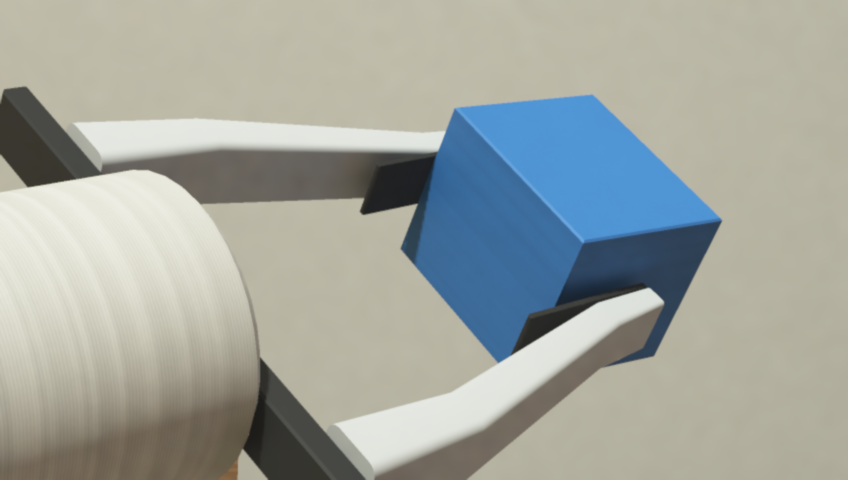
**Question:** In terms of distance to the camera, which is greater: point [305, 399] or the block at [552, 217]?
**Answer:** point [305, 399]

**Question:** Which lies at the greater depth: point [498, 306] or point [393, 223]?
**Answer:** point [393, 223]

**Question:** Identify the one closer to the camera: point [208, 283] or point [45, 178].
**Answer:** point [208, 283]

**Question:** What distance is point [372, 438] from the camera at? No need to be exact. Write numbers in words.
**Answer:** thirty-two centimetres

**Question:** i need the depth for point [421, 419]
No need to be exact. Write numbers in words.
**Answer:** thirty-two centimetres

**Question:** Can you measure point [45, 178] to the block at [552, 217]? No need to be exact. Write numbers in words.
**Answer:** ten centimetres

